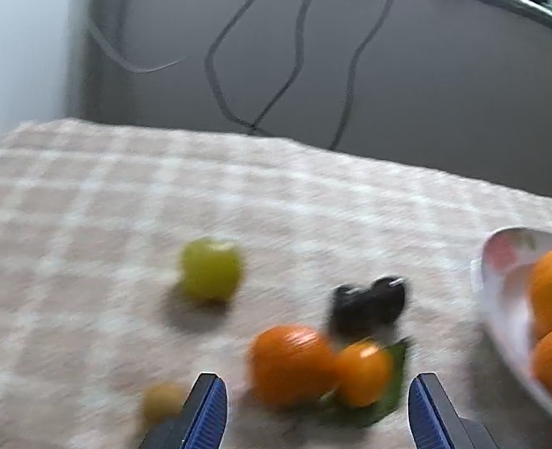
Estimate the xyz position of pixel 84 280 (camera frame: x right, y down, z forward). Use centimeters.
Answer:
(-10.1, 2.7, 21.0)

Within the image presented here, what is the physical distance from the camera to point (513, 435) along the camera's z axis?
16.8 centimetres

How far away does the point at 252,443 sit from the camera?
0.16 metres

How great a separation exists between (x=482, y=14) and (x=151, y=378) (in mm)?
622

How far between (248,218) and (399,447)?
16.4cm

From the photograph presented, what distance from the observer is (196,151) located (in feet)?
1.08

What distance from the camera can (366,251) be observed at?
0.27 meters

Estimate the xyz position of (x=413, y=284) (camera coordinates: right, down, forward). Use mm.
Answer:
(83, 36, 249)

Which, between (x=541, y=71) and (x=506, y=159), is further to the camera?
(x=506, y=159)

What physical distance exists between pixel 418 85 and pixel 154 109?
0.39m

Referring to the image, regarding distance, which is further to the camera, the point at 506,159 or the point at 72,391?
the point at 506,159

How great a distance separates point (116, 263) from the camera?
0.735 ft

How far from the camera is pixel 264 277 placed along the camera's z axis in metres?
0.23

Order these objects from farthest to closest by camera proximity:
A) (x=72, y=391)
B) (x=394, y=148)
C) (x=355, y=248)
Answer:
(x=394, y=148) → (x=355, y=248) → (x=72, y=391)

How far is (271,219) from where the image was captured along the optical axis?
276 millimetres

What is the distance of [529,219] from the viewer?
0.34 metres

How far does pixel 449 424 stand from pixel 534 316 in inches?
6.70

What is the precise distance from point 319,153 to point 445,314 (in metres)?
0.18

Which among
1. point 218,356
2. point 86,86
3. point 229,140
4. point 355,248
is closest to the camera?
point 218,356

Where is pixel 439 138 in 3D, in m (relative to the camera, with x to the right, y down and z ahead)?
(0.258, -0.142, 0.648)

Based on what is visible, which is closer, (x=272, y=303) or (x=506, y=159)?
(x=272, y=303)

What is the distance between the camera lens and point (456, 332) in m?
0.22

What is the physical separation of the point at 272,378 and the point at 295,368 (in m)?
0.01
